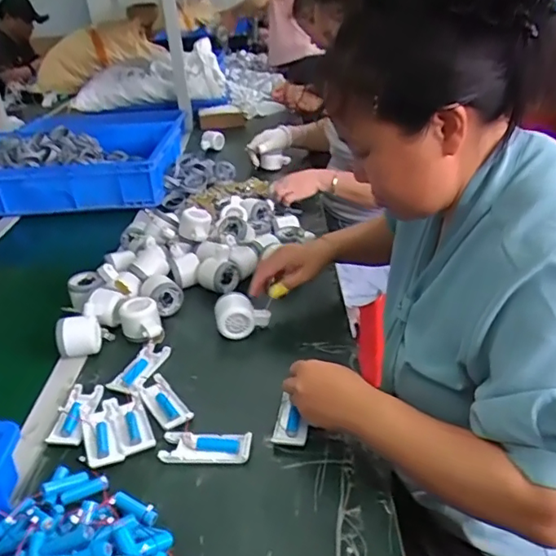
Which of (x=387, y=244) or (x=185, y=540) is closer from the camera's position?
(x=185, y=540)

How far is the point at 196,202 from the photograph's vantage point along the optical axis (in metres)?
1.411

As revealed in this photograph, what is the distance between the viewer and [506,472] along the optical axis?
498 millimetres

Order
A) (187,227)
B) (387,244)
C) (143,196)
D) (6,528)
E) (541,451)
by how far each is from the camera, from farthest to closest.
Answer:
(143,196), (187,227), (387,244), (6,528), (541,451)

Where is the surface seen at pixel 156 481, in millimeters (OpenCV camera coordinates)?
(-139, 232, 619)

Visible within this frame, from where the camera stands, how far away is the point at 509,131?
552mm

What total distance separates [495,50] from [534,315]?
243mm

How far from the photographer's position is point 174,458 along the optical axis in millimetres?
638

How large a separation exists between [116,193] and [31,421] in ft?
2.544

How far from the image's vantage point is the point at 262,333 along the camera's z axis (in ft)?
2.870

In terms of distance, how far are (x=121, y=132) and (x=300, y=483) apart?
1.408 meters

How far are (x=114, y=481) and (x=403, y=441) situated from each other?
13.08 inches

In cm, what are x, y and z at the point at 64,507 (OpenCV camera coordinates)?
(-22.8, 24.6, 58.1)

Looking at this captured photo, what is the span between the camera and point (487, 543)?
668 mm

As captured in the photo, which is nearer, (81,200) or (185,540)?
(185,540)

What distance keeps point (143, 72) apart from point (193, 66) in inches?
8.38

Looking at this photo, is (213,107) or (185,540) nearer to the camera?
(185,540)

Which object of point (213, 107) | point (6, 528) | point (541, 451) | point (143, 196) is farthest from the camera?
point (213, 107)

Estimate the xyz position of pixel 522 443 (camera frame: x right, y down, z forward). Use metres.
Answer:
(0.220, 0.148, 0.486)

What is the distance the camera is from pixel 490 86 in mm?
519

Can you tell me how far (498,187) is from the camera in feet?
1.841

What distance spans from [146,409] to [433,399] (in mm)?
368

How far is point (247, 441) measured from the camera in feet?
2.121
